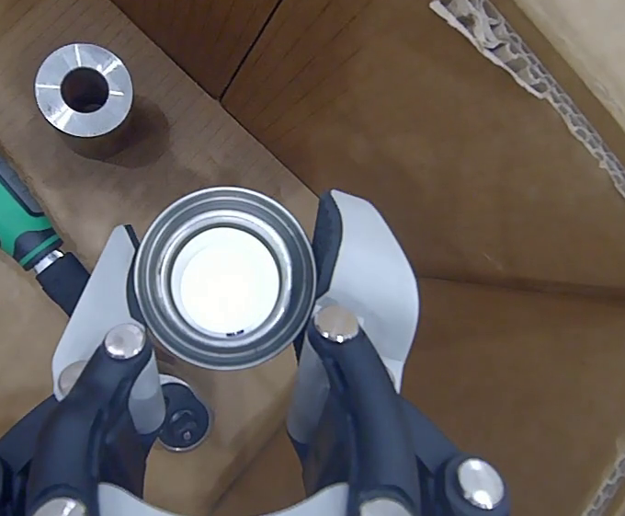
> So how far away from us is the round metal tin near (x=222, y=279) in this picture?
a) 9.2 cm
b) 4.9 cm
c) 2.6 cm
a)
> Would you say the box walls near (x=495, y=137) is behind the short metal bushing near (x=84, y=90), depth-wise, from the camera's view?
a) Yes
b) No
b)
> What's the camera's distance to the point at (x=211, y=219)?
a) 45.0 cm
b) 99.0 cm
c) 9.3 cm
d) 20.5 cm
c)
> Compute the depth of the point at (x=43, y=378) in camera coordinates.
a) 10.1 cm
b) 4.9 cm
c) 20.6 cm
c)
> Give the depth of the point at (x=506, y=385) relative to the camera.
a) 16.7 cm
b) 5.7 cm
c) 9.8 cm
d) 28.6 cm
a)
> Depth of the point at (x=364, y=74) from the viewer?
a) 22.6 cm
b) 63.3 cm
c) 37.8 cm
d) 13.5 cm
d)
